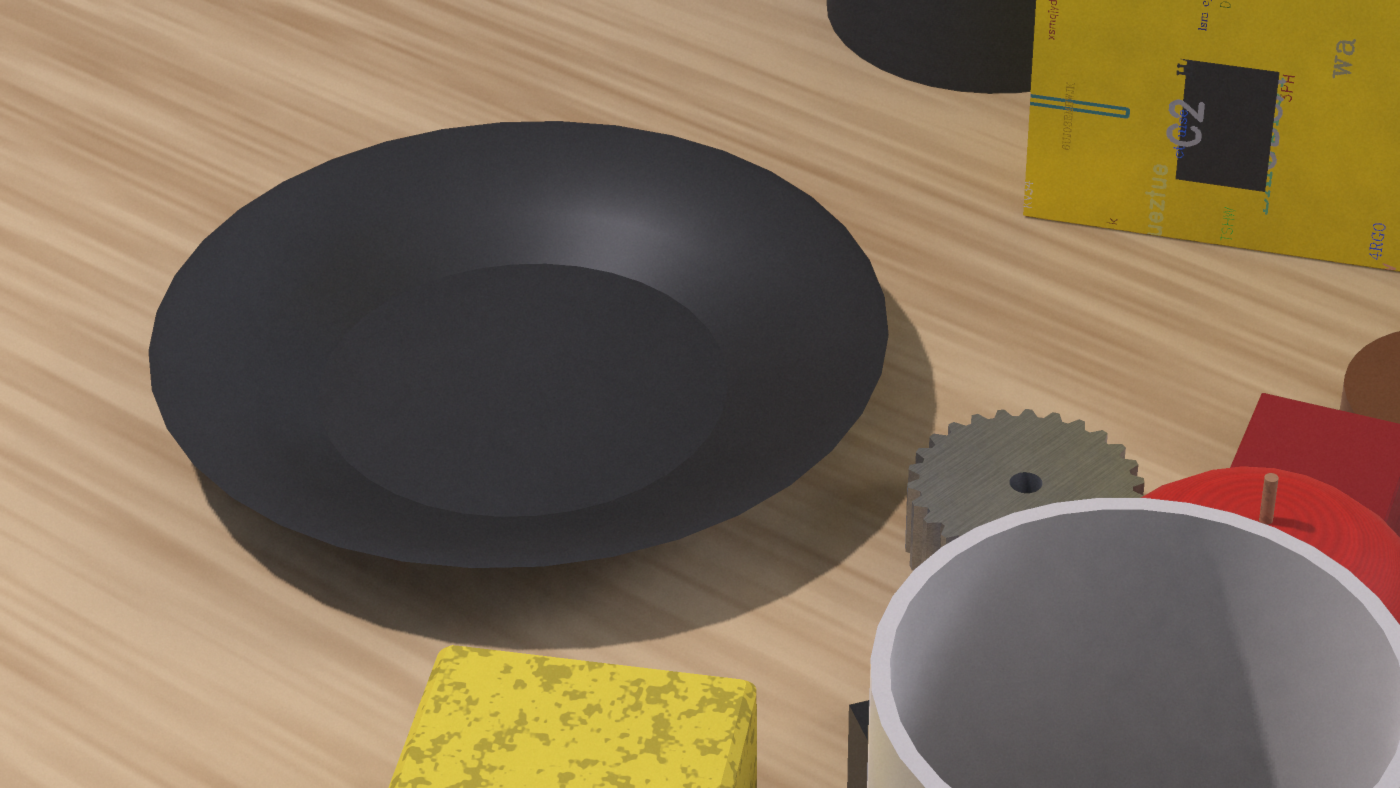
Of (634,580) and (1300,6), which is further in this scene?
(1300,6)

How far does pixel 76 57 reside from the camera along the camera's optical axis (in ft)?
2.679

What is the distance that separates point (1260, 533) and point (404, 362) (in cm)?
26.3

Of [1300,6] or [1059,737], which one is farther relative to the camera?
[1300,6]

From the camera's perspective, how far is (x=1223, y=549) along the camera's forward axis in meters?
0.501

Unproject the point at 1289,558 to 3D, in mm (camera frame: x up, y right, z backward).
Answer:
(-27, 95, -494)

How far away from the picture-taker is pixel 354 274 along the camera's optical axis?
72.3 cm

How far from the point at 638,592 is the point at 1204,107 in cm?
18.6

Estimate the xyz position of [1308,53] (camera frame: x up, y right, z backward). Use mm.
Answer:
(78, 140, -702)

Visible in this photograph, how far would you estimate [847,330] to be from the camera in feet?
2.254

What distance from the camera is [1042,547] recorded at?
503mm

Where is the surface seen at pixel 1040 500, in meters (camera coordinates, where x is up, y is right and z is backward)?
(-0.022, 0.071, -0.640)

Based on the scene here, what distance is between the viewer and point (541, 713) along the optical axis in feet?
1.857

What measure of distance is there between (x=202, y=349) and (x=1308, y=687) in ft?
0.938

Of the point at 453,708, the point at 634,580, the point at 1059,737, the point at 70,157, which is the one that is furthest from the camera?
the point at 70,157

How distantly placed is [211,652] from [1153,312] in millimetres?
237

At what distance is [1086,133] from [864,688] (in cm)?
17.4

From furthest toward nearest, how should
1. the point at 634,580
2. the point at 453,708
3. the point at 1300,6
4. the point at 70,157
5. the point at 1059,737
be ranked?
the point at 70,157 → the point at 1300,6 → the point at 634,580 → the point at 453,708 → the point at 1059,737

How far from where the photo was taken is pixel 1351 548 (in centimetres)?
55.8

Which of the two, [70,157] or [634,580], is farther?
[70,157]

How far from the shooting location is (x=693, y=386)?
69.4cm

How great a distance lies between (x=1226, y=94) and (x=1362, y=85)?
3.1cm

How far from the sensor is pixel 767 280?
2.338ft
